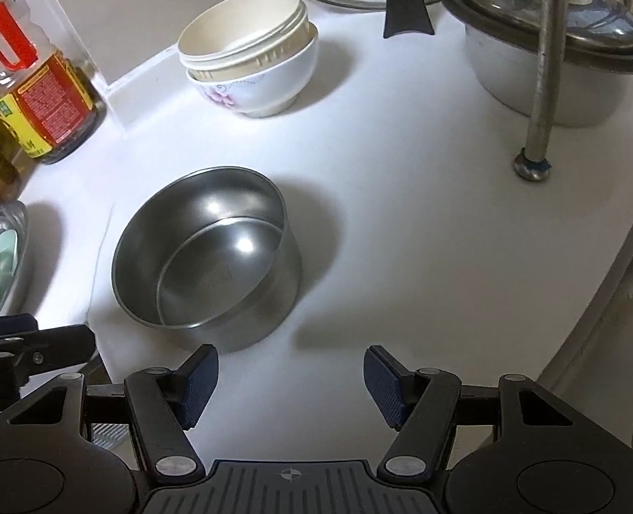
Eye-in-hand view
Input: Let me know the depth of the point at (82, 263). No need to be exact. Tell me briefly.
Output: Approximately 12 inches.
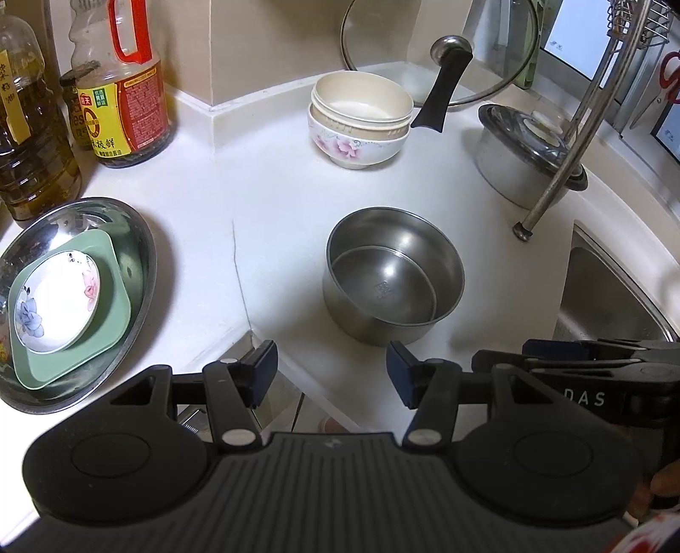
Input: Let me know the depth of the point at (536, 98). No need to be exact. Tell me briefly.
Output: Approximately 17 inches.
